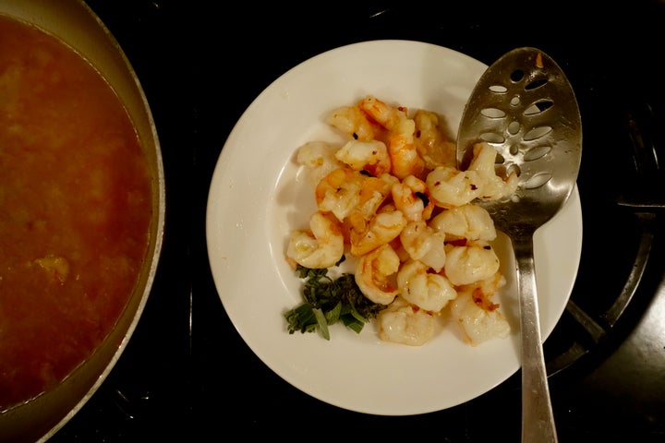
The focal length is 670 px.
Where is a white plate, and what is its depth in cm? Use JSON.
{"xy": [289, 204], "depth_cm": 40.8}
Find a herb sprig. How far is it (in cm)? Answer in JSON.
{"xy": [330, 304], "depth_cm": 39.5}
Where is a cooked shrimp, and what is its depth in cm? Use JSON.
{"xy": [396, 136], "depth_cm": 39.0}
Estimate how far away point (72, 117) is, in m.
0.35
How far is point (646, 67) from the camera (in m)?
0.44
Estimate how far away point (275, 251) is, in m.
0.40
